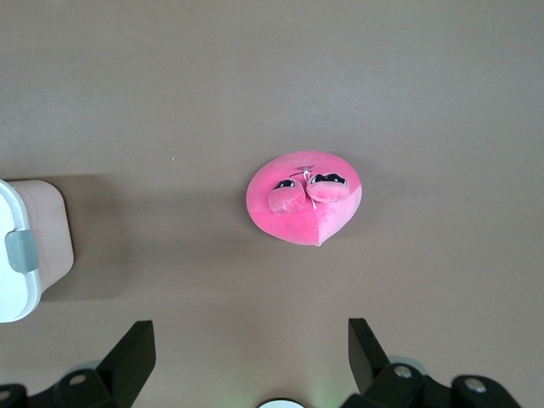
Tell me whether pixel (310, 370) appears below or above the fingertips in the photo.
below
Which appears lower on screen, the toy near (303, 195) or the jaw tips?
the jaw tips
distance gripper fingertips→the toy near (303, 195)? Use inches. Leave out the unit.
11
